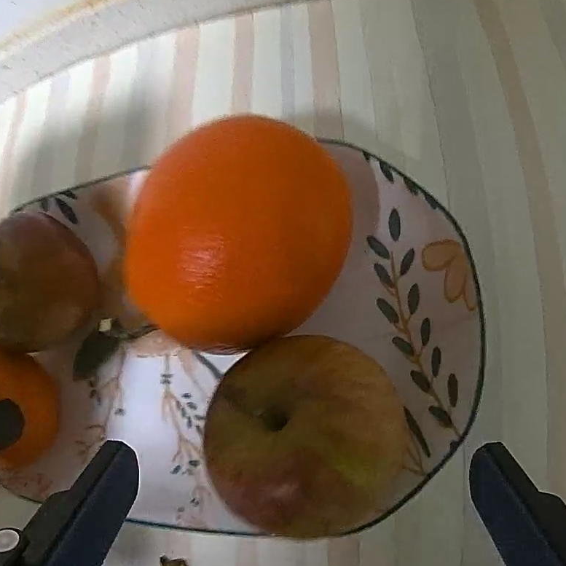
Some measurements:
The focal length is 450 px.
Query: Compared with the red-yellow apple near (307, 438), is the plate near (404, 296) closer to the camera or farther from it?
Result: farther
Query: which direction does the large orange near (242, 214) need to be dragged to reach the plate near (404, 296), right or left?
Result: right
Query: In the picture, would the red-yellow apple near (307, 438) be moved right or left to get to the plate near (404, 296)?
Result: right
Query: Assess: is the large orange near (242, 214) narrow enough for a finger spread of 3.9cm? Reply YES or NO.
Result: NO.
